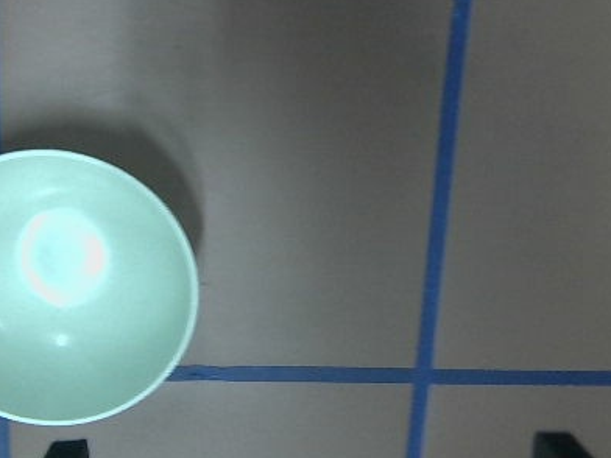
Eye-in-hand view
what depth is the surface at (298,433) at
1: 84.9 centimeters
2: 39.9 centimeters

2: 39.9 centimeters

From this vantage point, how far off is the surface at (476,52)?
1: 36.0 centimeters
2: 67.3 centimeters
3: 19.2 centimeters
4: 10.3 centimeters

1: 36.0 centimeters

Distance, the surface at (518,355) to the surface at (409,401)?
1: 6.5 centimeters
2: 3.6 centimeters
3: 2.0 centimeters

1: 6.5 centimeters

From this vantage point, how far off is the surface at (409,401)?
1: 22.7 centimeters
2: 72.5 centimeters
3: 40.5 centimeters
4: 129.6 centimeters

3: 40.5 centimeters

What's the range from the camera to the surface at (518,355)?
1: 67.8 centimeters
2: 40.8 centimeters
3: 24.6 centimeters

2: 40.8 centimeters

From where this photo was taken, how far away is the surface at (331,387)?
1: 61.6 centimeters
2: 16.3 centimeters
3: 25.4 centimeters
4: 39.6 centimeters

4: 39.6 centimeters

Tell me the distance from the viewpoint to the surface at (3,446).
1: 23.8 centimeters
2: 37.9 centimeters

2: 37.9 centimeters

